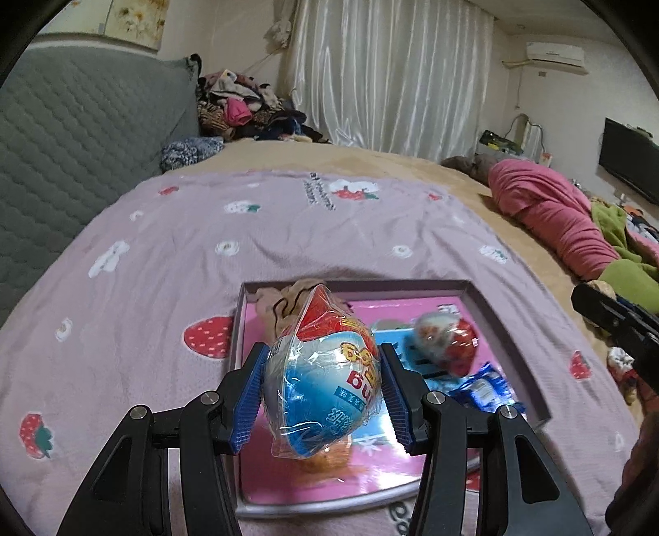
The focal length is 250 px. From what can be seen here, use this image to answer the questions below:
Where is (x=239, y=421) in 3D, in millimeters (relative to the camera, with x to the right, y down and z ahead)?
(-28, 45, 70)

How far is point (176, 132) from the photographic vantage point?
2.902 feet

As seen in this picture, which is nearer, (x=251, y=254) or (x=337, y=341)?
(x=337, y=341)

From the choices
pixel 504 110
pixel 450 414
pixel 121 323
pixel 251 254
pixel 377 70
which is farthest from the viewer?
pixel 504 110

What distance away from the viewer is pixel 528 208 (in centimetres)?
61.7

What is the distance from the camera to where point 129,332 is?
21.6cm

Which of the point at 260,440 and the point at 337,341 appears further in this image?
the point at 260,440

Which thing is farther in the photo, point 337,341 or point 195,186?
point 195,186

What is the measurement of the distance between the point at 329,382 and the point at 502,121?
3.63 meters

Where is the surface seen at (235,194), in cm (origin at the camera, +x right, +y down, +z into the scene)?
(-19.7, -19.2, 51.3)

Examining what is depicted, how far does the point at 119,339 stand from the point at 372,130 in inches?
98.69

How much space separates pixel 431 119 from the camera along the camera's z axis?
2110 millimetres

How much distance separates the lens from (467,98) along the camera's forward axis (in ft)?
6.39

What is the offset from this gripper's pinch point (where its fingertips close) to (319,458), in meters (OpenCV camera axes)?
(-0.004, 0.088, 0.016)

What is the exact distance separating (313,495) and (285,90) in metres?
2.55

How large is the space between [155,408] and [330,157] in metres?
1.06

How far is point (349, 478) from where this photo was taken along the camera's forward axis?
0.15 m

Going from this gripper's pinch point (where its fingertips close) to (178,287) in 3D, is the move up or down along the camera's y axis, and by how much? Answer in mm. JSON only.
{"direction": "up", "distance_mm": 28}

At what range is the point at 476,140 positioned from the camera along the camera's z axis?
7.536 ft

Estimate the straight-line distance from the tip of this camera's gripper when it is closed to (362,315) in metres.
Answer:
0.16

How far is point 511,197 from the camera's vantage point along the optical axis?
2.138 ft

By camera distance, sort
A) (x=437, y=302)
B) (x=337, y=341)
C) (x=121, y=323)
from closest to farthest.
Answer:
(x=337, y=341) → (x=121, y=323) → (x=437, y=302)

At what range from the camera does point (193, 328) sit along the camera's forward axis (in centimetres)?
24.3

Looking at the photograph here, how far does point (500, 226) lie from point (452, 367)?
623 mm

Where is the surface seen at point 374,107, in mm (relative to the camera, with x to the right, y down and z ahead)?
(456, -1636, 1945)

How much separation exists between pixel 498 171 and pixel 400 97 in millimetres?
1848

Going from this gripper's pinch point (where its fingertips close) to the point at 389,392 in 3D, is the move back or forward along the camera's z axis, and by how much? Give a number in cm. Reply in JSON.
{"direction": "back", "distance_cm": 4.0}
